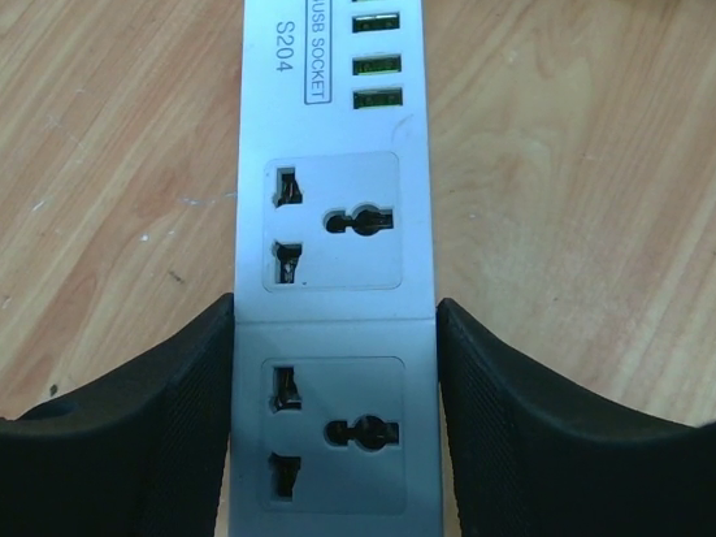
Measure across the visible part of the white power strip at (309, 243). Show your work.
Real size: about 4.7 cm
Endpoints: (237, 243), (432, 243)
Size in pixels = 432 - 237 = 195 px
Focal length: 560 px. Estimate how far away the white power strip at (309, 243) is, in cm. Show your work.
Distance = focal length * real size / size in pixels = 560 * 4.7 / 195 = 13.5 cm
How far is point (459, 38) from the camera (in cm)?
17.6
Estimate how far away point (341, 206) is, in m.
0.14
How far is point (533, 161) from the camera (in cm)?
16.5
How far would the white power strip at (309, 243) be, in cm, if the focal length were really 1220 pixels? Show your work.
Distance = focal length * real size / size in pixels = 1220 * 4.7 / 195 = 29.4 cm
